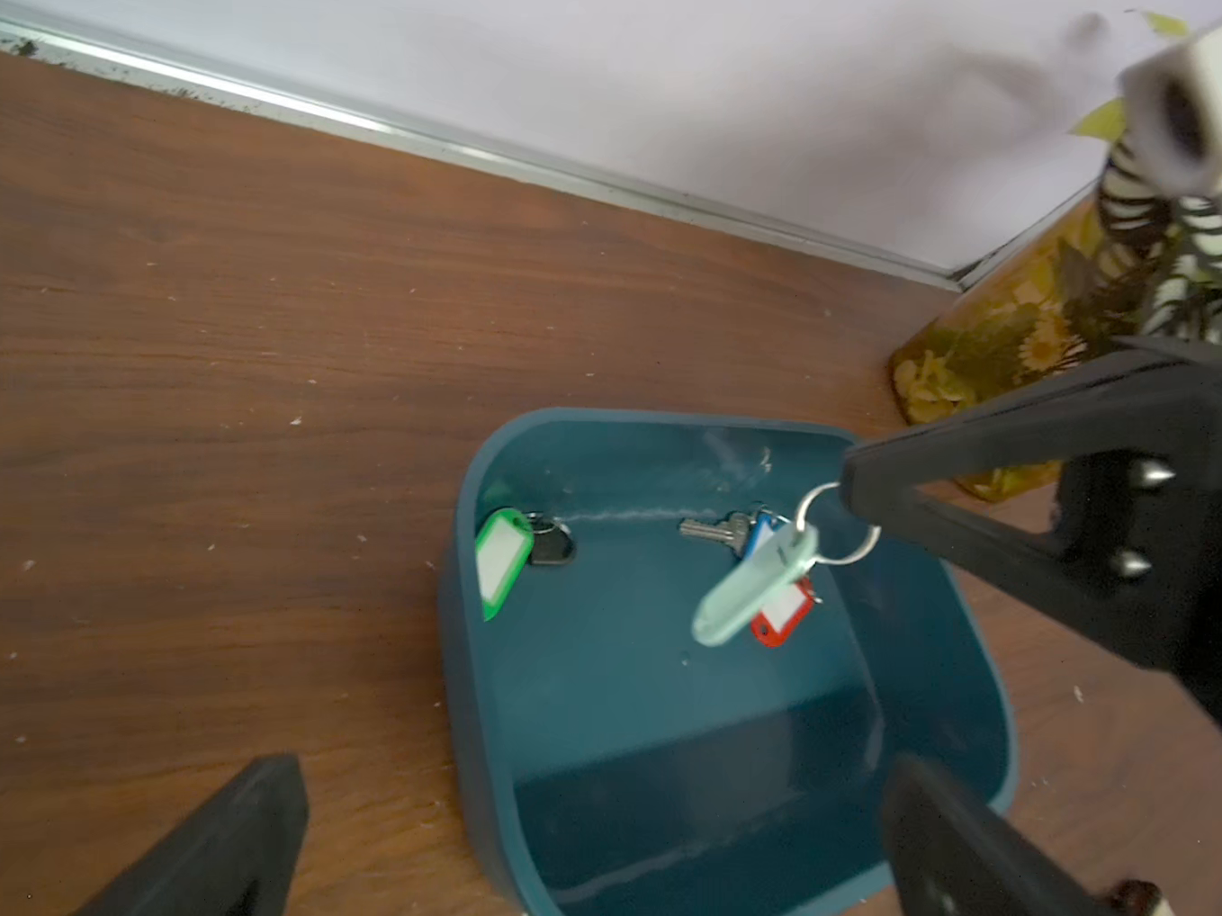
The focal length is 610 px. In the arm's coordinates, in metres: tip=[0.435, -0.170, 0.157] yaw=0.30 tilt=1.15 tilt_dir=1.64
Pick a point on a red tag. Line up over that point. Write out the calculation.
Red tag: pixel (786, 622)
Where the gripper would land: (380, 832)
Gap right in the picture ≈ 0.186 m
Gap up in the picture ≈ 0.090 m
Picture right, in the arm's axes = (cos(yaw), sin(yaw)) = (cos(0.30), sin(0.30)) = (0.955, 0.296)
Picture up, in the arm's axes = (-sin(yaw), cos(yaw)) = (-0.296, 0.955)
Move = gap right * picture right + gap up * picture up = 0.186 * (0.955, 0.296) + 0.090 * (-0.296, 0.955) = (0.151, 0.141) m
Target = tip + move = (0.435, -0.170) + (0.151, 0.141) = (0.586, -0.029) m
Length of the move = sqrt(0.151^2 + 0.141^2) = 0.207 m
Lined up before moving (within 0.02 m)? 0.207 >= 0.02, so no
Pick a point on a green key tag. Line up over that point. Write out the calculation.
Green key tag: pixel (503, 540)
Where the gripper would land: (380, 832)
Gap right in the picture ≈ 0.028 m
Gap up in the picture ≈ 0.095 m
Picture right, in the arm's axes = (cos(yaw), sin(yaw)) = (cos(0.30), sin(0.30)) = (0.955, 0.296)
Picture up, in the arm's axes = (-sin(yaw), cos(yaw)) = (-0.296, 0.955)
Move = gap right * picture right + gap up * picture up = 0.028 * (0.955, 0.296) + 0.095 * (-0.296, 0.955) = (-0.001, 0.099) m
Target = tip + move = (0.435, -0.170) + (-0.001, 0.099) = (0.434, -0.071) m
Length of the move = sqrt((-0.001)^2 + 0.099^2) = 0.099 m
Lined up before moving (within 0.02 m)? 0.099 >= 0.02, so no
